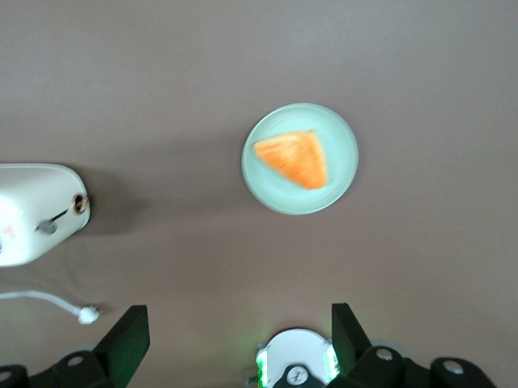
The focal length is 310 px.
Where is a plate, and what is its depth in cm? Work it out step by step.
Location: (278, 193)
Edge pixels: (242, 159), (358, 159)
Apparent size = 358 - 242 = 116 px
True size ~ 20.8 cm
Depth = focal length * true size / apparent size = 310 * 20.8 / 116 = 55.6 cm
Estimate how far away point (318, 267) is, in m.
0.653
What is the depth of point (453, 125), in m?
0.546
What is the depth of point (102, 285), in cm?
69.2
